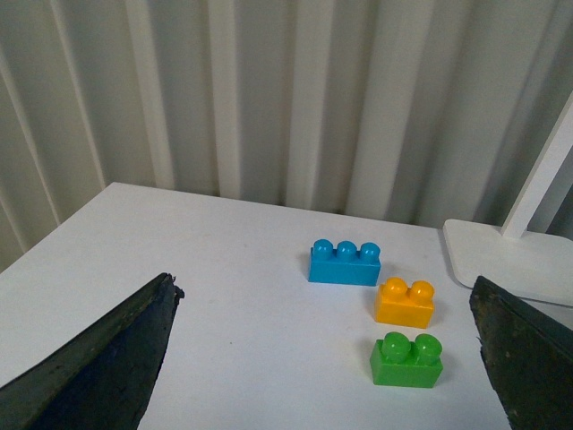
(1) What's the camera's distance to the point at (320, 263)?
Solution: The depth of the point at (320, 263) is 48.8 centimeters.
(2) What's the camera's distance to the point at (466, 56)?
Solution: The depth of the point at (466, 56) is 56.2 centimeters.
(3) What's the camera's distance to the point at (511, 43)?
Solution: The depth of the point at (511, 43) is 52.7 centimeters.
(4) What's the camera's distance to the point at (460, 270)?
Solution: The depth of the point at (460, 270) is 53.0 centimeters.
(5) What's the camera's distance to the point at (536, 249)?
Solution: The depth of the point at (536, 249) is 59.8 centimeters.
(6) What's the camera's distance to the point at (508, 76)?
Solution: The depth of the point at (508, 76) is 54.7 centimeters.
